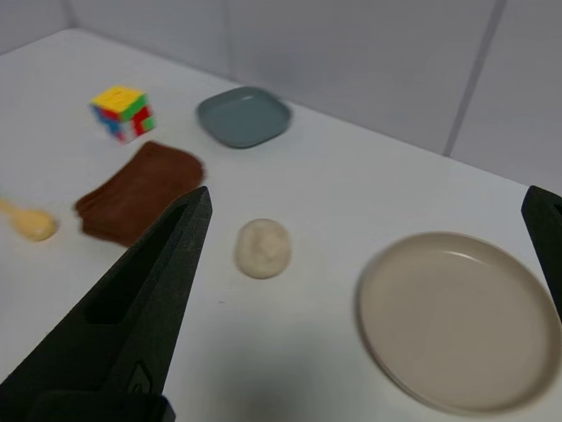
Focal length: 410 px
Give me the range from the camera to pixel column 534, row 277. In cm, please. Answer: Approximately 42.8 cm
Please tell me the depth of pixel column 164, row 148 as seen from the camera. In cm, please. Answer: Approximately 59.1 cm
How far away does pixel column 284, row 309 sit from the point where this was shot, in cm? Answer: Approximately 44.5 cm
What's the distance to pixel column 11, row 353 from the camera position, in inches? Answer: Approximately 16.4 in
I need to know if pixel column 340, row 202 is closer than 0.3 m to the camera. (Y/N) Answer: N
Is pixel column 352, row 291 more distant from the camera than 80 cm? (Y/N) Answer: N
